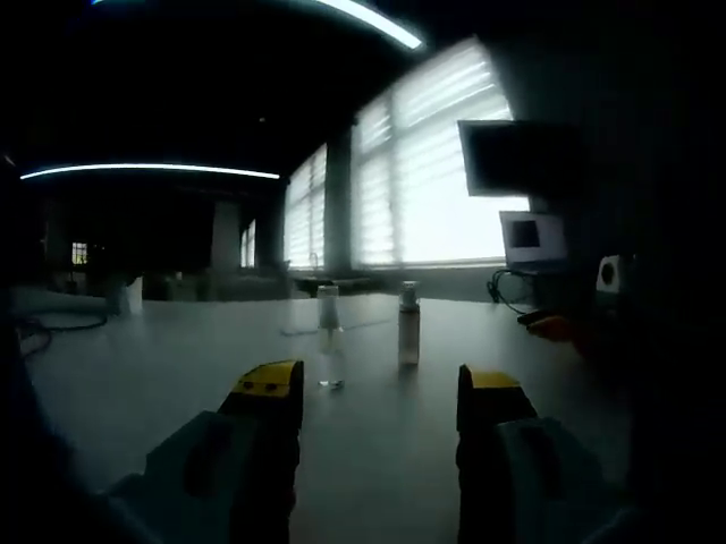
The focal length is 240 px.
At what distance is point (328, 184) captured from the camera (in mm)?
2969

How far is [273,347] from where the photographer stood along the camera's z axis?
0.406 metres

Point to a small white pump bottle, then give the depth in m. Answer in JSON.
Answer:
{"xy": [410, 329], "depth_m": 0.330}

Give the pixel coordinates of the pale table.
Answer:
(170, 374)

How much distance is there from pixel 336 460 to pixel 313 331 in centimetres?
43.3

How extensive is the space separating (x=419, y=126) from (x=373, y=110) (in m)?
0.809

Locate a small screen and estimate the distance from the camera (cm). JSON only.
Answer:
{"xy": [531, 236], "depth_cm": 87.0}

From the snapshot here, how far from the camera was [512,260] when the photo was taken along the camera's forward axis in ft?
2.858

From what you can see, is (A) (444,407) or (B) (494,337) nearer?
(A) (444,407)

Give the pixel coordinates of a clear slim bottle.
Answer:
[329, 338]

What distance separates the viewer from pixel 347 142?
2.660 m

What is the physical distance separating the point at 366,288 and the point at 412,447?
194.0 centimetres

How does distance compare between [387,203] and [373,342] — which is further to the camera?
[387,203]

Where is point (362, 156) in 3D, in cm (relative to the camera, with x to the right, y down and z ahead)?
(-9.1, -113.5, 241.5)

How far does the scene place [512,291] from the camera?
105.1 cm

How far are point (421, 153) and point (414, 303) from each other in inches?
69.57

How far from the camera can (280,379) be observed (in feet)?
0.301

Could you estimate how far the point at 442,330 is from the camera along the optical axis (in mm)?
543

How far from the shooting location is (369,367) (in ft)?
1.073

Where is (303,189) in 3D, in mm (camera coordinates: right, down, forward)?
(-1064, -1153, 3587)

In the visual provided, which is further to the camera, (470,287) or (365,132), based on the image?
(365,132)
